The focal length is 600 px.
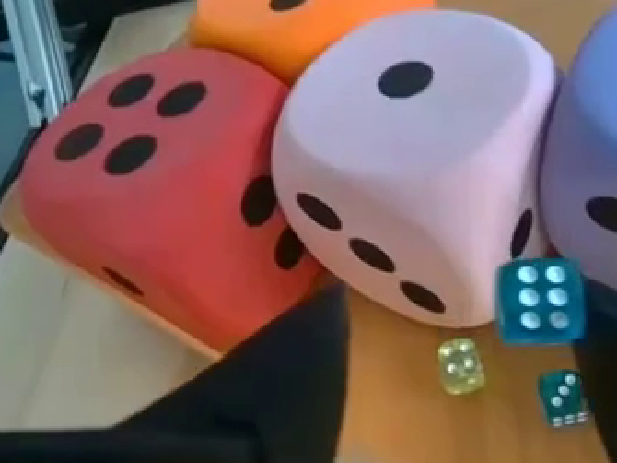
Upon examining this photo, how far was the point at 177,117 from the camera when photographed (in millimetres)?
204

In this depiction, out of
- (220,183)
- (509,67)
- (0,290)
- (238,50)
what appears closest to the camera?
(509,67)

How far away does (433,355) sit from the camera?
209 millimetres

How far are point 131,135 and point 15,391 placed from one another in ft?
0.429

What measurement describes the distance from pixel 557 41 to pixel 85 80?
11.66 inches

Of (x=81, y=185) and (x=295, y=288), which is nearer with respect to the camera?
(x=81, y=185)

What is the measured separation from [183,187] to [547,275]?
0.409 feet

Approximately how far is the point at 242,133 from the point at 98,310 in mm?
129

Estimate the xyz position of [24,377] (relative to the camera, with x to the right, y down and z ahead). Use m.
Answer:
(-0.115, 0.060, 0.272)

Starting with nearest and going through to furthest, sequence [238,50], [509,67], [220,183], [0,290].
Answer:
[509,67] < [220,183] < [238,50] < [0,290]

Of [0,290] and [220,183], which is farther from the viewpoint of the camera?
[0,290]

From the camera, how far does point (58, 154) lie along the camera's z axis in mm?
213

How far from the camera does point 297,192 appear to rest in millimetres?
190

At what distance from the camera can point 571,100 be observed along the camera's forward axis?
0.156 m

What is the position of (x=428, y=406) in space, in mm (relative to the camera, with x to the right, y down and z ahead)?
(41, 59, 200)

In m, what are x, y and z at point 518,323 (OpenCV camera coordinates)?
(0.034, 0.015, 0.092)

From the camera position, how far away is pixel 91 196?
7.73 inches

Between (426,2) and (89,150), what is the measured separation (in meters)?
0.141

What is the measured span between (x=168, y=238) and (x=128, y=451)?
15.4cm

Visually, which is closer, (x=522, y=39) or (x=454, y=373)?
(x=522, y=39)

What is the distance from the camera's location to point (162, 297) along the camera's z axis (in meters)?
0.208

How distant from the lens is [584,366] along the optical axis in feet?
0.303

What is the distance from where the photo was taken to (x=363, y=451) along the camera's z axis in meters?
0.199
